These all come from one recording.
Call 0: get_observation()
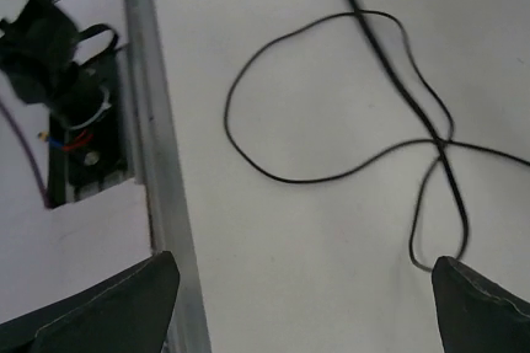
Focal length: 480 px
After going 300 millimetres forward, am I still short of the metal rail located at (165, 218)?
no
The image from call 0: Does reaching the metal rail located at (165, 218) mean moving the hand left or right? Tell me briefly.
It's left for the metal rail located at (165, 218).
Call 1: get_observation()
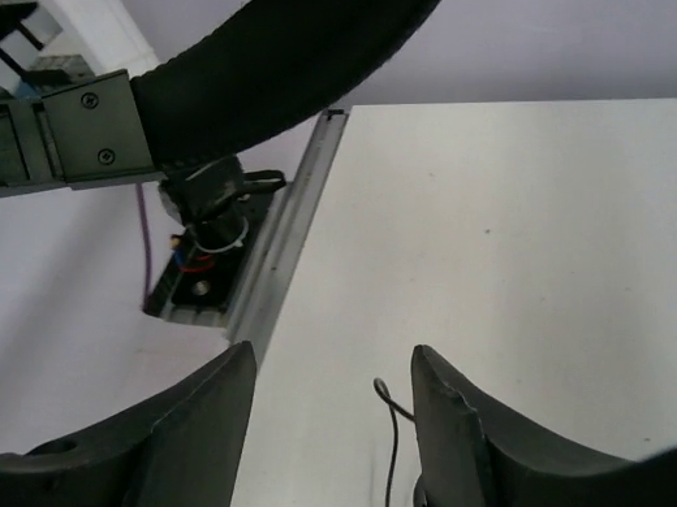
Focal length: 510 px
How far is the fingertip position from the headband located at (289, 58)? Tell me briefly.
Roughly 80 millimetres.
